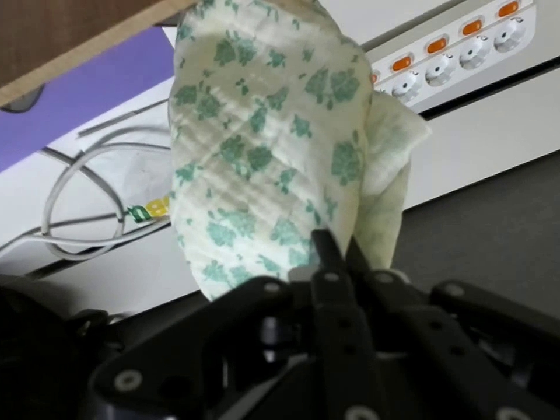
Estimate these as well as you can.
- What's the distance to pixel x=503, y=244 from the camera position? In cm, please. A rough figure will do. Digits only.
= 66
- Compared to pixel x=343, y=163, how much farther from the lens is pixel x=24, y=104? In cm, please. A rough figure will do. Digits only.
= 29
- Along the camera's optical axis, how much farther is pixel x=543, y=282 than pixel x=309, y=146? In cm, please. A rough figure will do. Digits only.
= 45
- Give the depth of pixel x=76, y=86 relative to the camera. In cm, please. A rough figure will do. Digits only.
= 46
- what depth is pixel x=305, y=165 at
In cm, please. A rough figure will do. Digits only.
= 17
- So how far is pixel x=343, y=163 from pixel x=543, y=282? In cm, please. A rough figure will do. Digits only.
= 58
